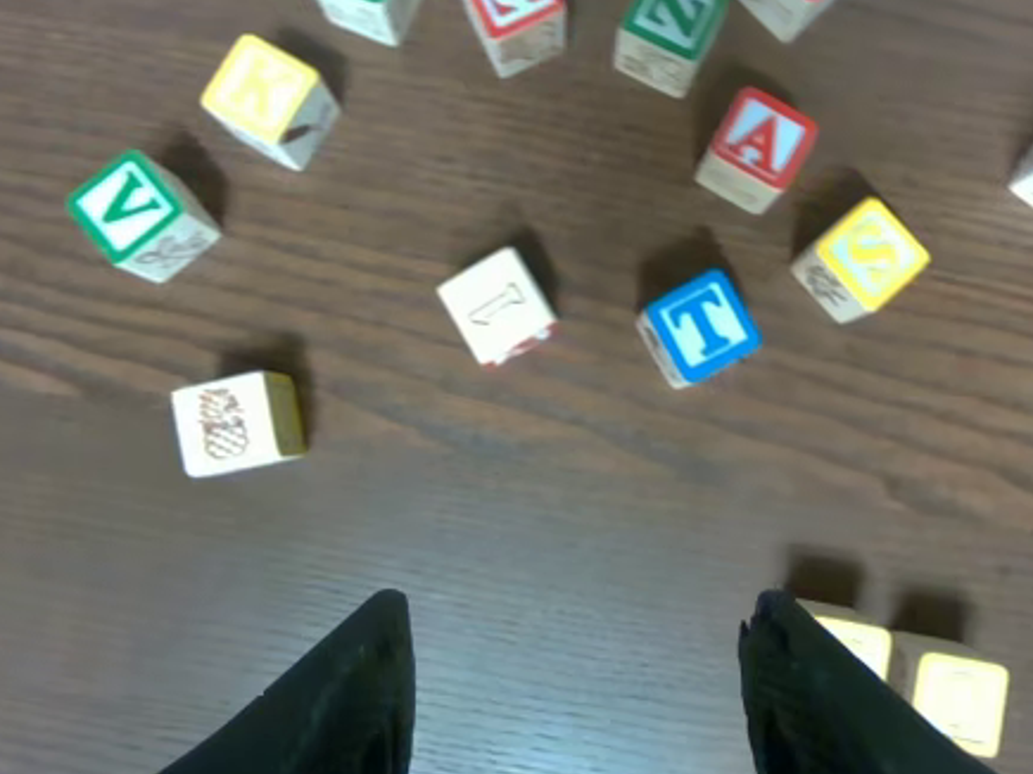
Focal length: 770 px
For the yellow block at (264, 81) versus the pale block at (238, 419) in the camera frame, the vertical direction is up.
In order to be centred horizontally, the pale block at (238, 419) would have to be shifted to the right.
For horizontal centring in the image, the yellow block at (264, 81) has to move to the right.
